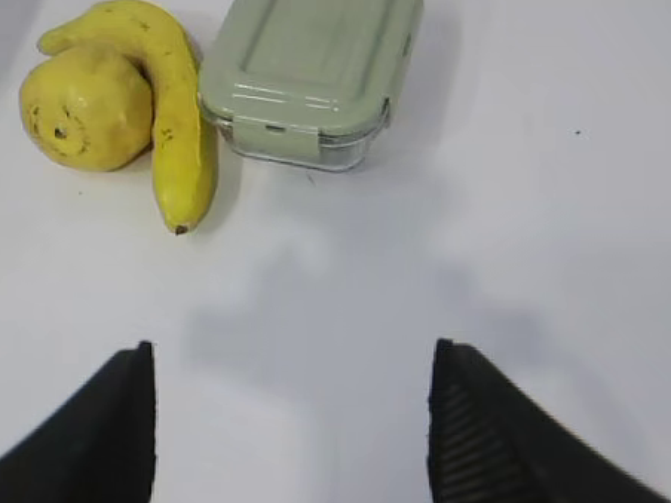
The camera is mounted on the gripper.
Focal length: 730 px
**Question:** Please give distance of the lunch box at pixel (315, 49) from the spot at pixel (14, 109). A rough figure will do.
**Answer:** About 21cm

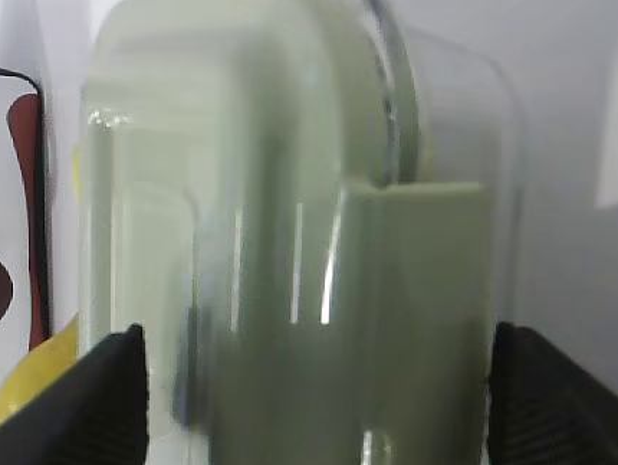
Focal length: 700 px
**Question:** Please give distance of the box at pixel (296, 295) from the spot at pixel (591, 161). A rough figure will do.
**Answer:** About 6cm

